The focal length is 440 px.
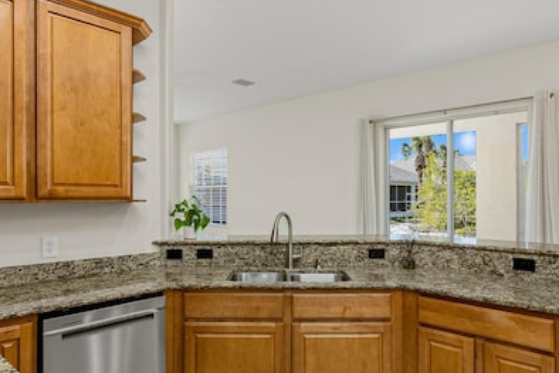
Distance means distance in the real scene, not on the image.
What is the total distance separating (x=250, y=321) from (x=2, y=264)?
4.29ft

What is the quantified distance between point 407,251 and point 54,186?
6.78ft

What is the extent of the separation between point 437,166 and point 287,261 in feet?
10.5

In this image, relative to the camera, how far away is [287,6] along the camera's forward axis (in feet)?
11.5

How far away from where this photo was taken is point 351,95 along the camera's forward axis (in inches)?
239

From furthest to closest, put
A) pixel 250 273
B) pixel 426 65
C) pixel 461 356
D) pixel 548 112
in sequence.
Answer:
pixel 426 65 → pixel 548 112 → pixel 250 273 → pixel 461 356

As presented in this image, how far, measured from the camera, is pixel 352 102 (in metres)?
6.04

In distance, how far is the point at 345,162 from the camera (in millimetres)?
6120

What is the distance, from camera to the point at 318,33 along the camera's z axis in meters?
4.08

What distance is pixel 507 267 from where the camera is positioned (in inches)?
97.3

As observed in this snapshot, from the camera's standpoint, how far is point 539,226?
4.10 metres

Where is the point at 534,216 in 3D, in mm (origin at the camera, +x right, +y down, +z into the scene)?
(2417, 285, 4155)

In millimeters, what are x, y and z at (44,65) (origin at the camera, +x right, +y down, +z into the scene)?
(-1142, -586, 2197)

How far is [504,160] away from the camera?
4.75 meters

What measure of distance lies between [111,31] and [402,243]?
84.2 inches

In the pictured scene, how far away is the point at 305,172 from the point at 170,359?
4.57 metres

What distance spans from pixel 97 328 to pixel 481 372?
1.77 metres

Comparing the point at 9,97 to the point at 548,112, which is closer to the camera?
the point at 9,97

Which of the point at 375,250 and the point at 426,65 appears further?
the point at 426,65

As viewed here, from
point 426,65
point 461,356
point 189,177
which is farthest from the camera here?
point 189,177

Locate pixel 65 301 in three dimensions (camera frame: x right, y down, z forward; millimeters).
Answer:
(-928, 502, 1941)

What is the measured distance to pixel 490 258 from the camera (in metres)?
2.55

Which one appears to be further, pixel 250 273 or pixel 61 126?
pixel 250 273
